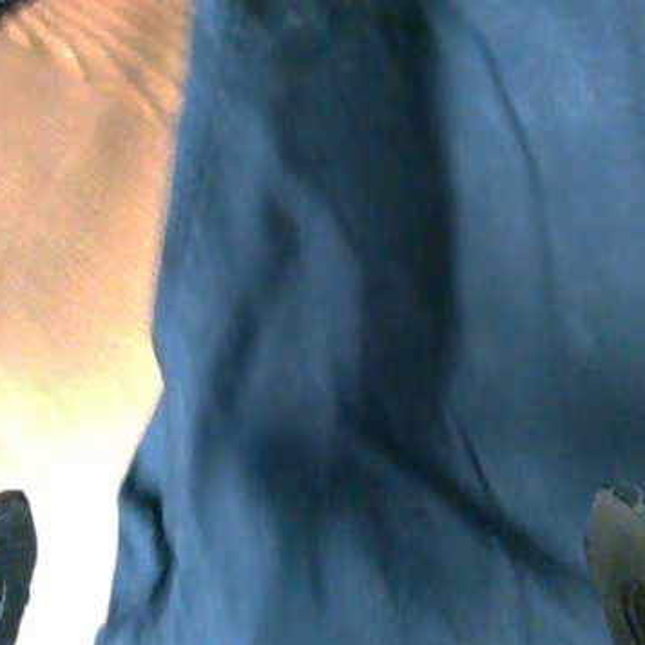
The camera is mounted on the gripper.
the black garment at pixel (526, 278) left-right offset relative to the gripper (cm; positive means right)	+8.5
the black garment at pixel (526, 278) offset from fingertips along pointing direction (cm)	14.4
